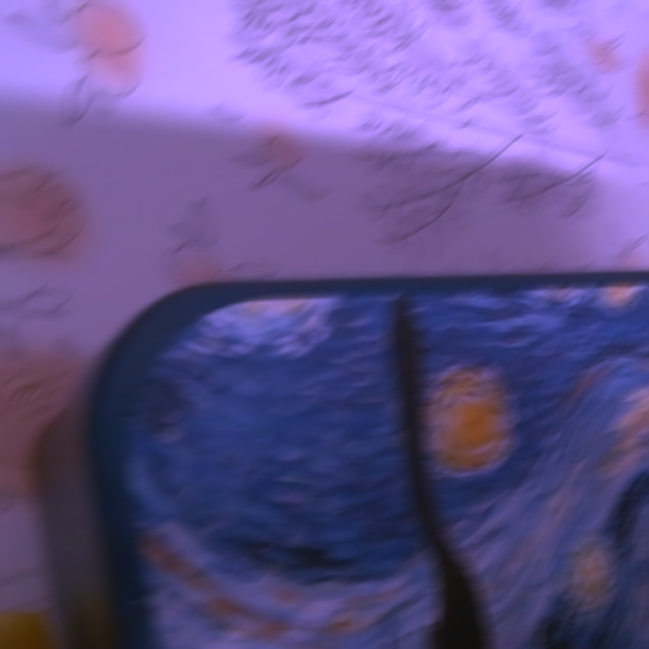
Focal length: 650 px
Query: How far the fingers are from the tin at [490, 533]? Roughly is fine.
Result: 3 cm
